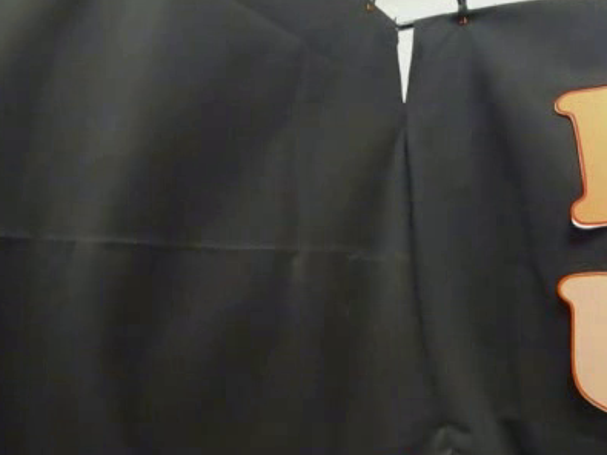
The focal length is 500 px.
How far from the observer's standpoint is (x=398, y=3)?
3.898 feet

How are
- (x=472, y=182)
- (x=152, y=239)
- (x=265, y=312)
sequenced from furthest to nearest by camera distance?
(x=472, y=182), (x=265, y=312), (x=152, y=239)

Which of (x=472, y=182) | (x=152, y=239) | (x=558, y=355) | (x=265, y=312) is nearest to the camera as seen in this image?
(x=152, y=239)

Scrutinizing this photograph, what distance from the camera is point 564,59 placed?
0.87 metres

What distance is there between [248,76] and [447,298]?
0.61m

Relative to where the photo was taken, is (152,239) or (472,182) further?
(472,182)

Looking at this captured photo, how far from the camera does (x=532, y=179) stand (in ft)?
2.85

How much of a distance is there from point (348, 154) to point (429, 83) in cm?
31.8

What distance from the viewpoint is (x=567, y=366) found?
0.78 m

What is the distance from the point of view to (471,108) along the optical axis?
38.31 inches

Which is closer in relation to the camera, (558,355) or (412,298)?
(558,355)

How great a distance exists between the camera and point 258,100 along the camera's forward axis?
713 mm

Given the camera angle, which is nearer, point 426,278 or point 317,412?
point 317,412

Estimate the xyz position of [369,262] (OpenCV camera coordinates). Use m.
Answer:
(0.119, 0.070, 0.882)

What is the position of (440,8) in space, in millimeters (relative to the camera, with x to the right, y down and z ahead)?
(288, -629, 1104)

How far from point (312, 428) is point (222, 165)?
1.436 ft

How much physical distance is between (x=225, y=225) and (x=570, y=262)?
614 millimetres

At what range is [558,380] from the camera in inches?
31.41

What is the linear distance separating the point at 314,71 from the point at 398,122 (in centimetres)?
29.2

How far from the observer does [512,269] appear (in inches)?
34.90

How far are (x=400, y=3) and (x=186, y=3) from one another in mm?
788

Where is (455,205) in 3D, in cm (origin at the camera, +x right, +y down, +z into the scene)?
(30.5, -5.2, 95.5)

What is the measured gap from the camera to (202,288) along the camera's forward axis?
60.8 cm
